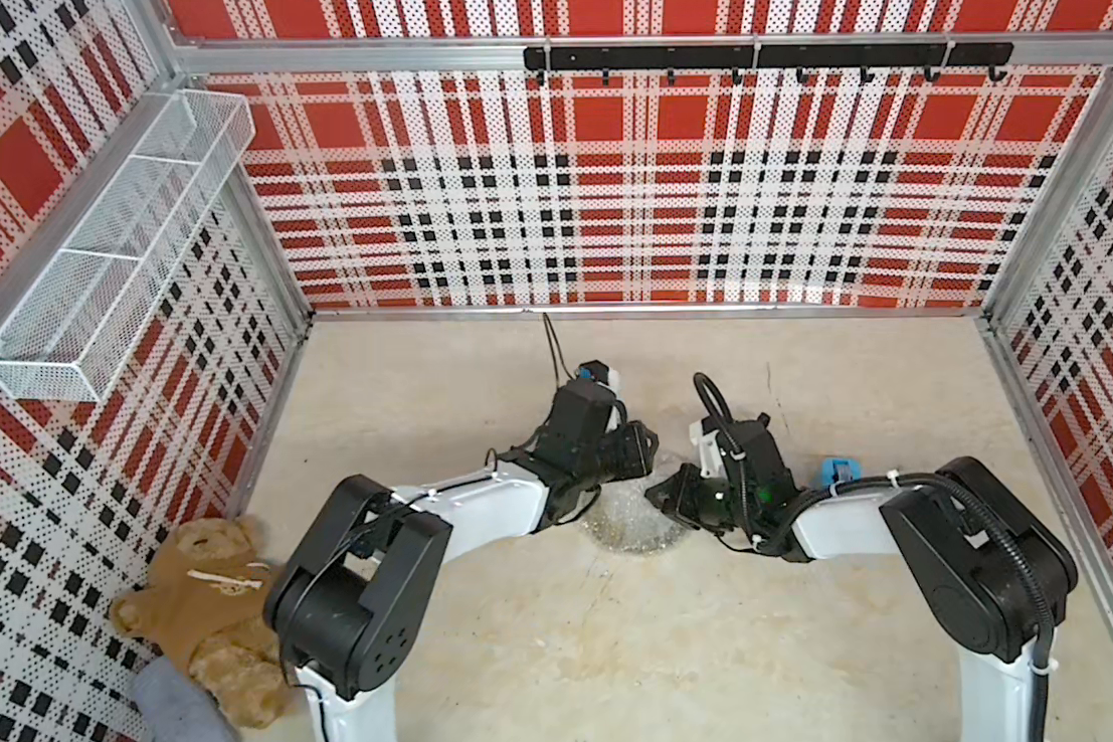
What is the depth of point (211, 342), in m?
1.039
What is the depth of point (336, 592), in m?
0.512
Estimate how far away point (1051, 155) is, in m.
1.047
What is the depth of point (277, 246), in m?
1.164
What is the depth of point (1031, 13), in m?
0.897
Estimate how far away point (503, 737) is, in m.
0.821
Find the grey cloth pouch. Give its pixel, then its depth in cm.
(190, 725), 80.3 cm
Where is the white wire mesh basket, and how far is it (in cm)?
(68, 340), 69.4 cm
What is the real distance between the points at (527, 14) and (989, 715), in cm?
87.8
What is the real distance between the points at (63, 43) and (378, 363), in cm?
54.4
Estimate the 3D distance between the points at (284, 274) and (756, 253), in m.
0.769
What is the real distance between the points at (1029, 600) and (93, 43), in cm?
104.6
